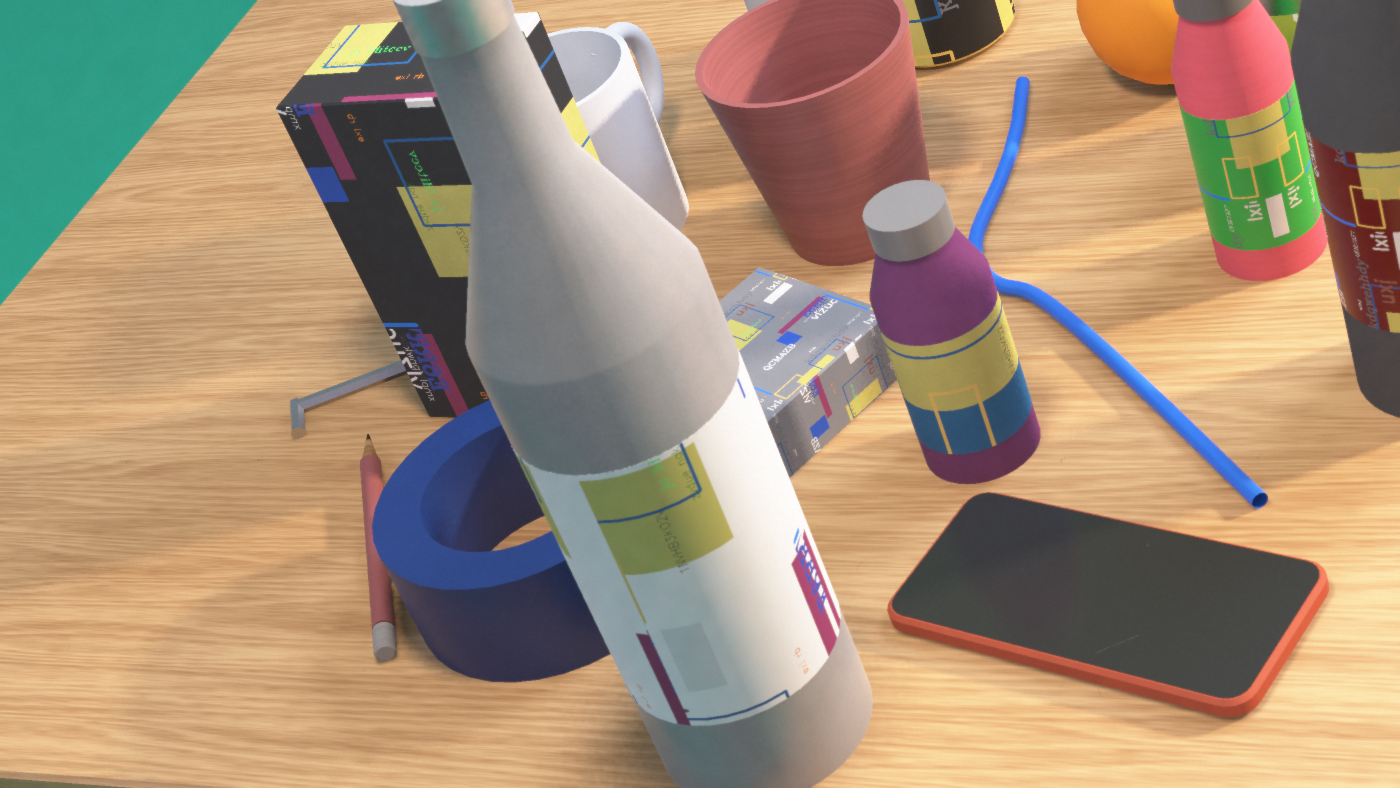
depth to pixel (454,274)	100 centimetres
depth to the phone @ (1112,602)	83 centimetres
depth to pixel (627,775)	86 centimetres
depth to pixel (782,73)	107 centimetres
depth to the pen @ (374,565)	98 centimetres
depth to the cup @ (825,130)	100 centimetres
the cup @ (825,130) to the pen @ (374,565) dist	25 centimetres
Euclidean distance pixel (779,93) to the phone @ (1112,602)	33 centimetres
